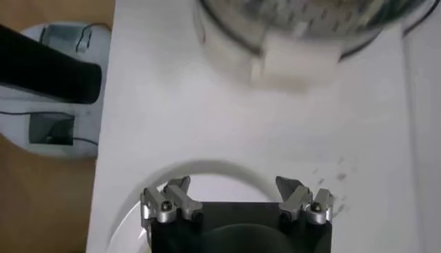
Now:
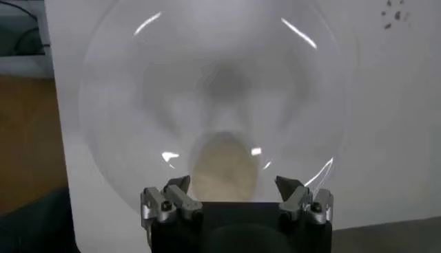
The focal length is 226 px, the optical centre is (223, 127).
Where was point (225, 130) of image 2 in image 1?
out of view
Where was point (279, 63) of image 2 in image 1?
hidden
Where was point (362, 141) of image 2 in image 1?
out of view
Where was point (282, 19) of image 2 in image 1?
hidden
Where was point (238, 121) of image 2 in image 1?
out of view
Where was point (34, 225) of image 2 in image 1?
out of view
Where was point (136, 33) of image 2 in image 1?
hidden
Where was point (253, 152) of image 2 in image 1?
out of view
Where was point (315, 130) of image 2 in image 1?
out of view
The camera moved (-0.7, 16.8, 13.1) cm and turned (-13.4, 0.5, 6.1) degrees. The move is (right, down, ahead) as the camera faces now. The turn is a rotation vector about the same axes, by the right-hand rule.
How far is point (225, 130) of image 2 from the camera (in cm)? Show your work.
Match in image 1: out of view, so can't triangulate
Depth ~ 29.1 cm
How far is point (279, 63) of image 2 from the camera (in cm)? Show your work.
Match in image 1: hidden, so can't triangulate
Depth ~ 28.8 cm
